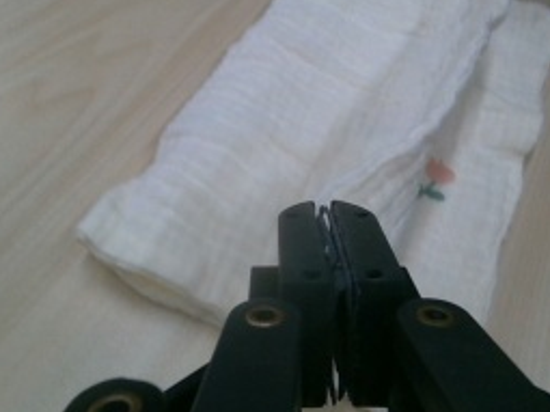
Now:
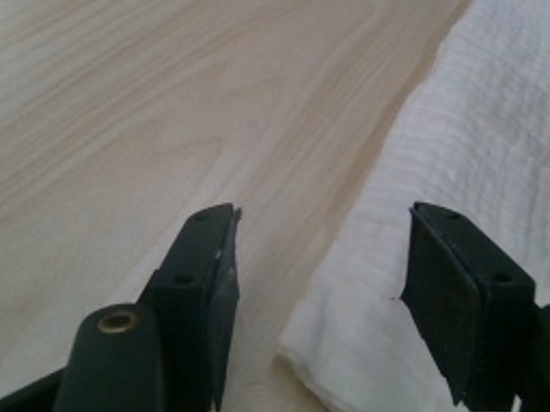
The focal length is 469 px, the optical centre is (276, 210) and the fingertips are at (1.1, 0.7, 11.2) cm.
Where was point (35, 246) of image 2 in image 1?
out of view
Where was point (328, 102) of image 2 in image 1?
[186, 54]
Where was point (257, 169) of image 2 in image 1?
[123, 109]
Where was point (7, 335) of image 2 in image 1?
out of view
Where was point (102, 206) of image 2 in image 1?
out of view
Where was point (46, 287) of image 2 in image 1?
out of view
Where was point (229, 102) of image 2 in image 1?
[102, 62]
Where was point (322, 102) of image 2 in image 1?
[181, 55]
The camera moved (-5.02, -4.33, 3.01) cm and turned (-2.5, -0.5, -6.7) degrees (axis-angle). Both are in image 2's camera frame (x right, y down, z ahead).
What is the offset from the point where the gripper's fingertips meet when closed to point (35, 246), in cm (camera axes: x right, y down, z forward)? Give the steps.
In image 1: out of view, so can't triangulate
Depth by eye ≈ 13.4 cm
Right of the camera = (x - centre x) × depth / focal length = (35 - 276) × 13.4 / 469 = -6.9 cm
Down from the camera = (y - centre y) × depth / focal length = (246 - 210) × 13.4 / 469 = 1.0 cm
Offset = (right, down, depth) - fingertips = (-6.9, 1.0, 13.4) - (1.1, 0.7, 11.2) = (-8.0, 0.3, 2.2) cm
Would closing now pinch that exact spot? no
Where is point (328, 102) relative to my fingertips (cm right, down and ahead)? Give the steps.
In image 1: (186, 54)
Lens distortion: small
Without the rotation = (186, 54) rotated by (2.5, 0.5, 6.7) degrees = (209, 22)
Shift in x = 209 - 328 = -119 px
Pixels from centre = 209 - 276 = -67 px
Depth = (focal length × move right - pixels from centre × move ahead) / shift = (469 × (-5.02) - (-67) × 3.01) / (-119) = (-2354.38 - (-201.67)) / (-119) = -2152.71 / (-119) = 18.1 cm
Right of the camera = (x - centre x) × depth / focal length = (328 - 276) × 18.1 / 469 = 2.0 cm
Down from the camera = (y - centre y) × depth / focal length = (102 - 210) × 18.1 / 469 = -4.2 cm
Offset = (right, down, depth) - fingertips = (2.0, -4.2, 18.1) - (1.1, 0.7, 11.2) = (0.9, -4.9, 6.9) cm
Would closing now pinch that exact spot? no
